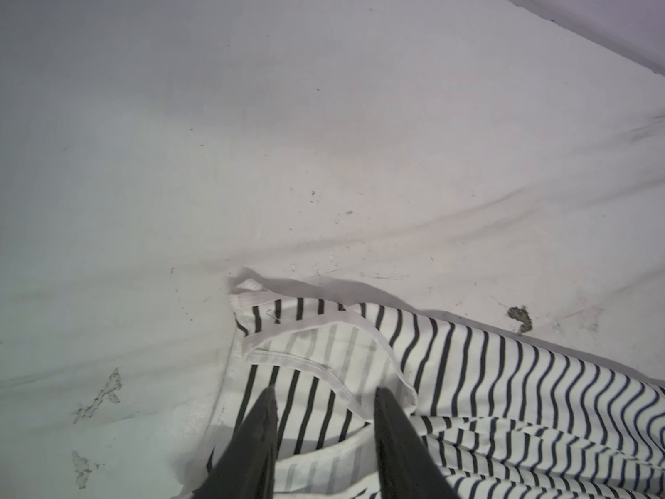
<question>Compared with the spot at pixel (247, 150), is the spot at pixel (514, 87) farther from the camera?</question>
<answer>Yes</answer>
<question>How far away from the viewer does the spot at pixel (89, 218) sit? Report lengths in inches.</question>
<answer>8.3 inches</answer>
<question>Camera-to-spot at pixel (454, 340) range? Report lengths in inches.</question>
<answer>10.5 inches</answer>
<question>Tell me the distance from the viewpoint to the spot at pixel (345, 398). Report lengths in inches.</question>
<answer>9.8 inches</answer>
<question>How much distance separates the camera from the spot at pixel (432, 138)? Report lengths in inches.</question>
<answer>10.1 inches</answer>
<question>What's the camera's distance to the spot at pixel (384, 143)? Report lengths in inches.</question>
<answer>9.8 inches</answer>
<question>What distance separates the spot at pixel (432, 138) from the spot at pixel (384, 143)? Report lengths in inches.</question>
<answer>1.8 inches</answer>
